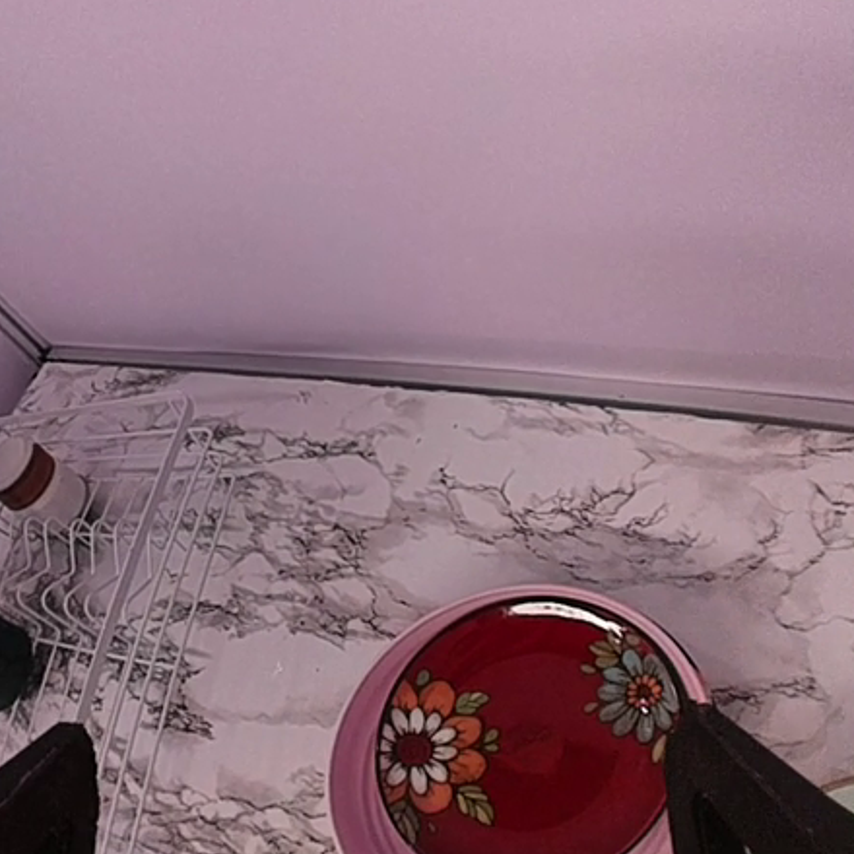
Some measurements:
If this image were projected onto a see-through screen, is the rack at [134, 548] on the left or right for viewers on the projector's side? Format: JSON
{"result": "left"}
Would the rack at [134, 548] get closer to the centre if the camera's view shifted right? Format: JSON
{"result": "no"}
